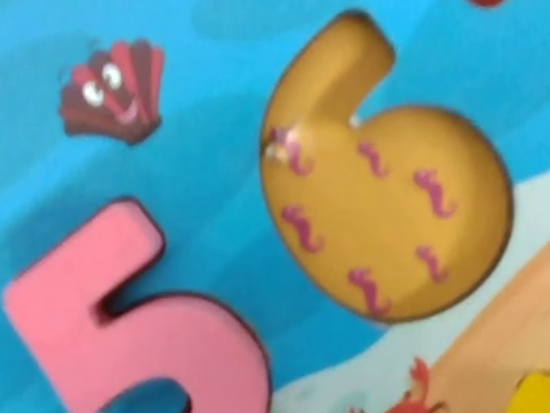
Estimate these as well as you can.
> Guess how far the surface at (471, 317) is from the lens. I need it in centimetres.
approx. 11.2 centimetres
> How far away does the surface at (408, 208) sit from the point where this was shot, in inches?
approx. 4.4 inches
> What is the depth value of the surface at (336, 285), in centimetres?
approx. 11.3 centimetres
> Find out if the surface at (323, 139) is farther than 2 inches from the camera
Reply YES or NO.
YES
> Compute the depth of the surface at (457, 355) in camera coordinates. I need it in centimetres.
approx. 11.2 centimetres
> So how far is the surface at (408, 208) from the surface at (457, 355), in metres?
approx. 0.019 metres
